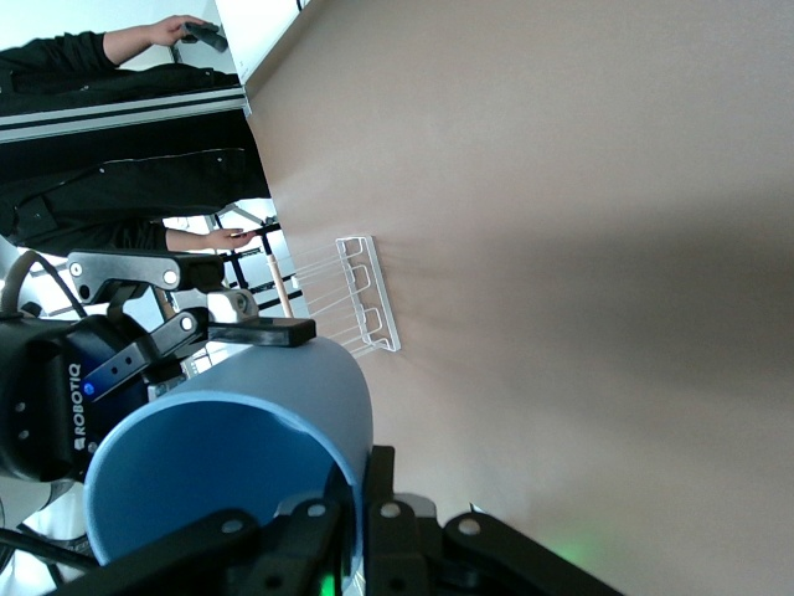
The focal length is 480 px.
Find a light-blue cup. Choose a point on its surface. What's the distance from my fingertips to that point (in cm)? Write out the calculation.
Where the fingertips would meet: at (368, 474), depth ≈ 16.4 cm
Light-blue cup: at (252, 433), depth ≈ 20.4 cm
Forward = object depth - fingertip depth = 20.4 - 16.4 = 4.0 cm
Right of the fingertips ≈ -5.2 cm
Down from the fingertips ≈ -0.3 cm
Straight-line distance = √(forward² + right² + down²) = √(4.0² + (-5.2)² + (-0.3)²) = 6.6 cm
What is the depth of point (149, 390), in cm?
22.8
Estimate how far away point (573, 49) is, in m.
0.438
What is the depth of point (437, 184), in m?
0.672
